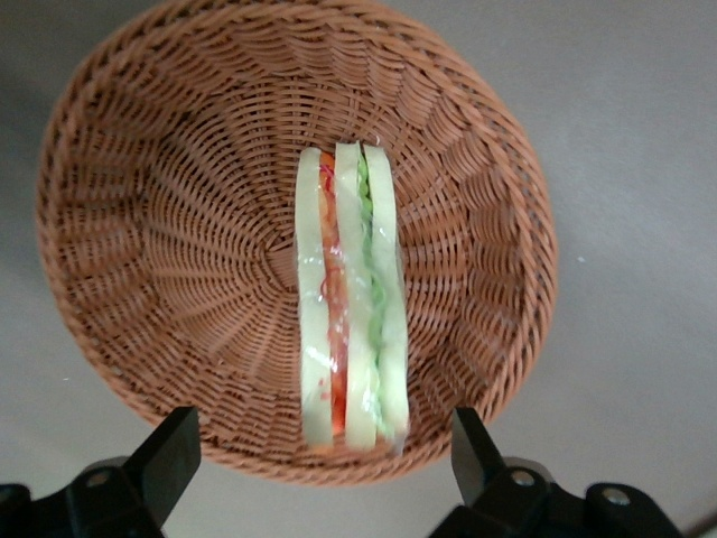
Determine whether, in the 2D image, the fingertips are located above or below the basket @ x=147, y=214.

Below

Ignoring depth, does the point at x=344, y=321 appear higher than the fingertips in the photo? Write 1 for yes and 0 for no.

1

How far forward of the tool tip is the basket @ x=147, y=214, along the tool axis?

About 5.2 in

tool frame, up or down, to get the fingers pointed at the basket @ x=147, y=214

Up

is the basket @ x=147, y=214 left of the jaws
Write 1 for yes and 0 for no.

1

